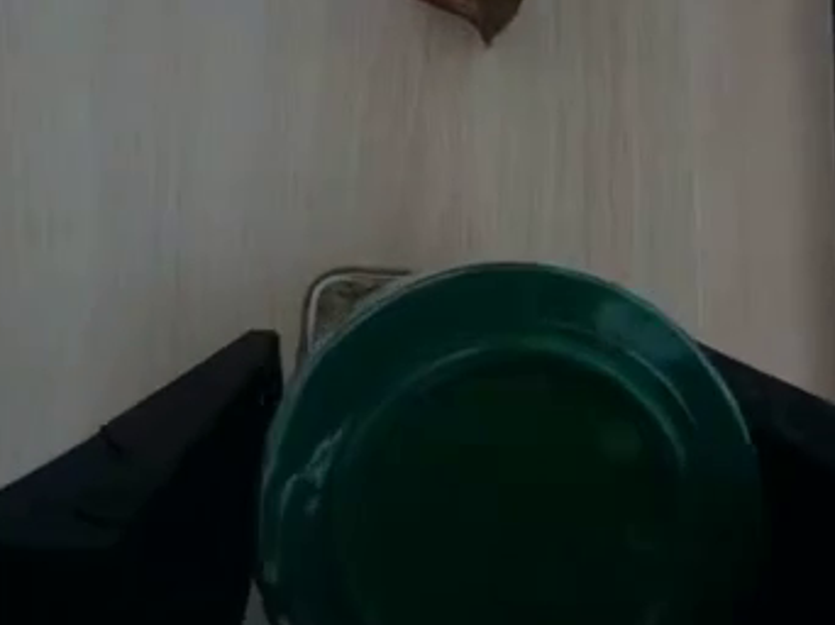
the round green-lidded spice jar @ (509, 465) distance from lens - 7.0 cm
